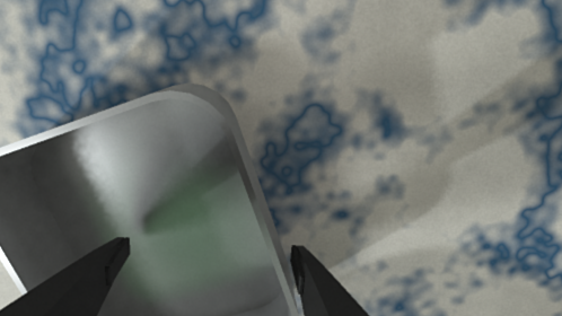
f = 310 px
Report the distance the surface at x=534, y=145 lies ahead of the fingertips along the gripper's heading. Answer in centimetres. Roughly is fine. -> 1 cm along the approach axis.
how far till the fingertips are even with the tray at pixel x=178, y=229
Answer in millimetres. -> Looks like 8 mm.
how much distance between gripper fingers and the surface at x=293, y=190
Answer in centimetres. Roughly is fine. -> It's 4 cm.
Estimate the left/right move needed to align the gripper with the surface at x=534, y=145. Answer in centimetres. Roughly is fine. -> Just about 13 cm to the right.
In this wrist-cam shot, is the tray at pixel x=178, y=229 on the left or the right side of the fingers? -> Left, I think.
